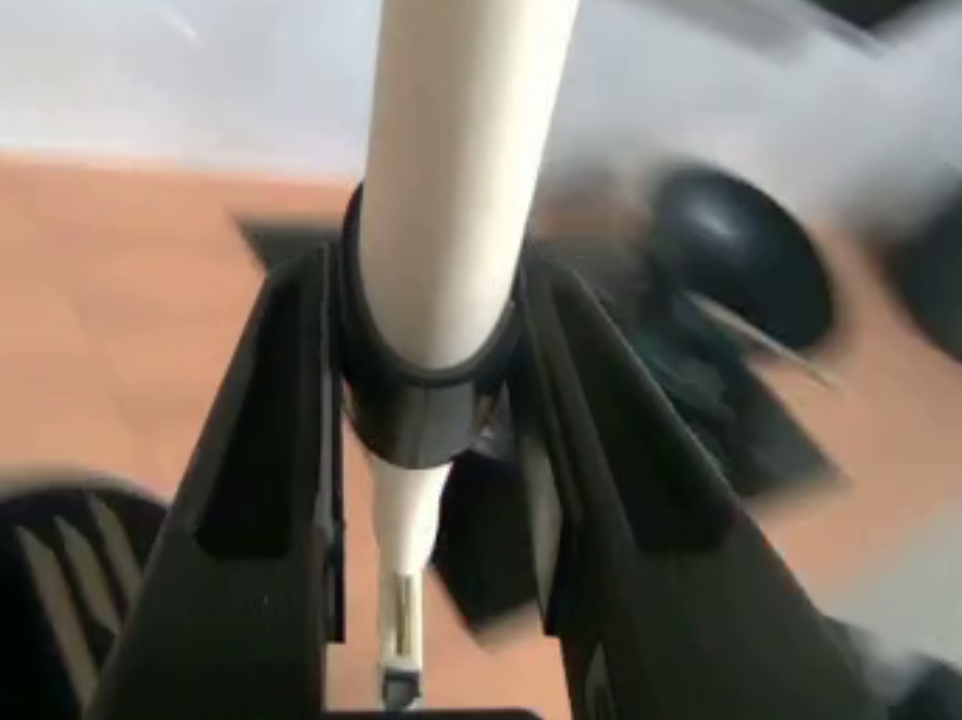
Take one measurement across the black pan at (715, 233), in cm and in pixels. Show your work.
Real span ≈ 24.1 cm
Opposite edges: (650, 194), (833, 304)
Span in pixels = √((833 - 650)² + (304 - 194)²) = 214 px
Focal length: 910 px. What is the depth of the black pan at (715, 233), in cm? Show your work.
Distance = focal length × real span / span in pixels = 910 × 24.1 / 214 = 102.5 cm
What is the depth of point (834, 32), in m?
0.967
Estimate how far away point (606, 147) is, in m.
1.162
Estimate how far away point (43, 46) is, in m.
0.645
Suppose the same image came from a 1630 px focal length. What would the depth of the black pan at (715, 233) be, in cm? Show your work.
Distance = focal length × real span / span in pixels = 1630 × 24.1 / 214 = 183.6 cm
